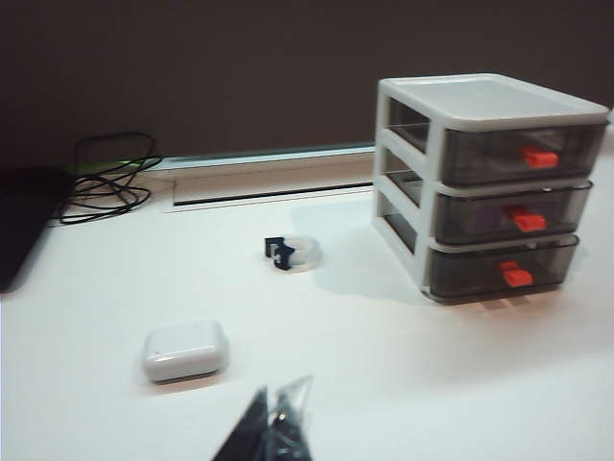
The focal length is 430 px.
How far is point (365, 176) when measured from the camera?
2.032 ft

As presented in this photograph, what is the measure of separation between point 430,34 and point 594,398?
0.528 metres

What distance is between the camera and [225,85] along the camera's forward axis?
0.621 meters

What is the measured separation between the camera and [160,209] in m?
0.522

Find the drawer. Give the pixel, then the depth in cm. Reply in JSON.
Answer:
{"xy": [475, 219], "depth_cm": 33.3}

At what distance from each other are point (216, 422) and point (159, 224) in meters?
0.279

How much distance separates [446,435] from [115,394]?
21.0cm

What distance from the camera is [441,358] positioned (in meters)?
0.316

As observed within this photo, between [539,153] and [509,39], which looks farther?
[509,39]

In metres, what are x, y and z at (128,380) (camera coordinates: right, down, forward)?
(-0.126, 0.100, 0.295)

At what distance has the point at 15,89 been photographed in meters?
0.567

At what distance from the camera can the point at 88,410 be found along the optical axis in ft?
0.900

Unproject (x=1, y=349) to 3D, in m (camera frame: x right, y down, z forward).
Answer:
(-0.230, 0.086, 0.319)

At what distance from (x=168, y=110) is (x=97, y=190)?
0.494 feet

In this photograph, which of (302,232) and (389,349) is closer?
(389,349)

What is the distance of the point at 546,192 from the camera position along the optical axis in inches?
13.12

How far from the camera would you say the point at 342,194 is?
22.24 inches

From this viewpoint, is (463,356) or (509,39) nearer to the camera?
(463,356)
